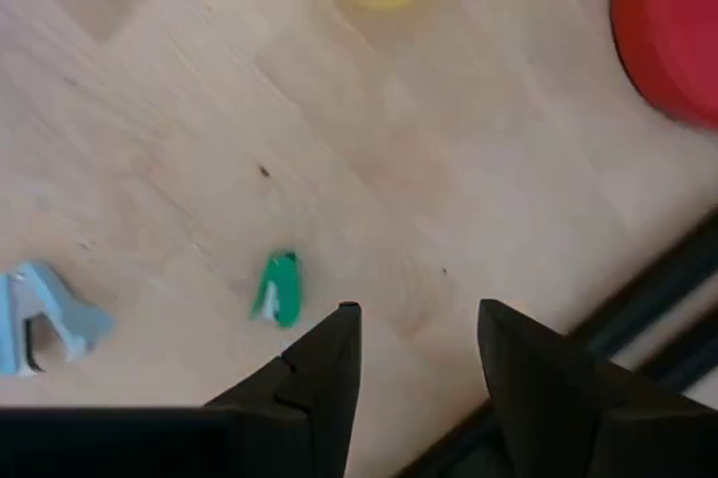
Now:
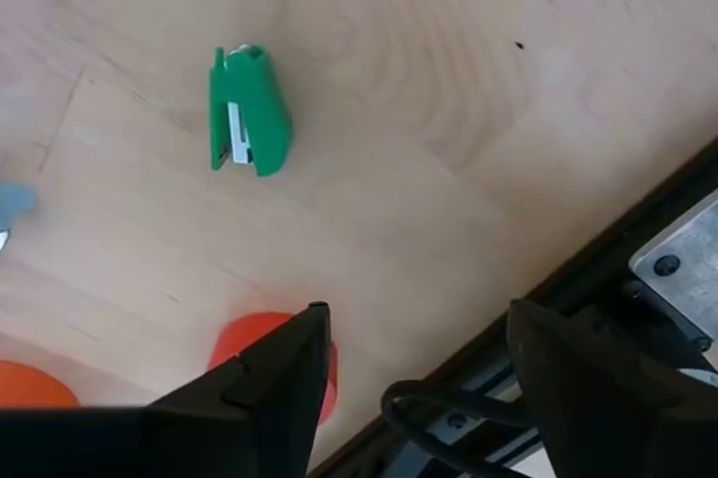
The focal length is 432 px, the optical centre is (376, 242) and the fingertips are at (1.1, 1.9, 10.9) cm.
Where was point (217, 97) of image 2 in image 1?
[265, 278]
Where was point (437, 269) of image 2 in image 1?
[385, 407]
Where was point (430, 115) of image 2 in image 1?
[390, 303]
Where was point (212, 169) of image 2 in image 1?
[249, 319]
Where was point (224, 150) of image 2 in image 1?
[260, 309]
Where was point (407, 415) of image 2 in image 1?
out of view
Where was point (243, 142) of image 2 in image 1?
[274, 306]
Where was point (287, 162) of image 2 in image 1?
[296, 321]
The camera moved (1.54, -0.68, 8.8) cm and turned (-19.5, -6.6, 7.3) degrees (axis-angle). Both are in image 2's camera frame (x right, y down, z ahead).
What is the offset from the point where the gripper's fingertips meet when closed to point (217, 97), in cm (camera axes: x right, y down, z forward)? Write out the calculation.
Match in image 1: (265, 278)
Lens distortion: small
Corrected for the turn = (265, 278) rotated by (19.5, 6.6, -7.3) degrees = (311, 140)
Disparity in x = 311 - 217 = 94 px
Pixels from centre = 311 - 376 = -65 px
Depth = (focal length · move right - pixels from centre · move ahead) / disparity = (432 · 1.54 - (-65) · 8.8) / 94 = (665.28 - (-572)) / 94 = 1237.28 / 94 = 13.2 cm
Right of the camera = (x - centre x) · depth / focal length = (217 - 376) · 13.2 / 432 = -4.9 cm
Down from the camera = (y - centre y) · depth / focal length = (97 - 242) · 13.2 / 432 = -4.4 cm
Offset = (right, down, depth) - fingertips = (-4.9, -4.4, 13.2) - (1.1, 1.9, 10.9) = (-6.0, -6.3, 2.3) cm
Would closing now pinch that exact spot? no
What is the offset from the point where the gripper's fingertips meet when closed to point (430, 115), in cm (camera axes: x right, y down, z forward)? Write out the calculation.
Match in image 1: (390, 303)
Lens distortion: small
Corrected for the turn = (390, 303) rotated by (19.5, 6.6, -7.3) degrees = (439, 149)
Disparity in y = 149 - 115 = 34 px
Pixels from centre = 149 - 242 = -93 px
Depth = (focal length · move down - pixels from centre · move ahead) / disparity = (432 · (-0.68) - (-93) · 8.8) / 34 = (-293.76 - (-818.4)) / 34 = 524.64 / 34 = 15.4 cm
Right of the camera = (x - centre x) · depth / focal length = (430 - 376) · 15.4 / 432 = 1.9 cm
Down from the camera = (y - centre y) · depth / focal length = (115 - 242) · 15.4 / 432 = -4.5 cm
Offset = (right, down, depth) - fingertips = (1.9, -4.5, 15.4) - (1.1, 1.9, 10.9) = (0.8, -6.4, 4.5) cm
Would closing now pinch that exact spot? no
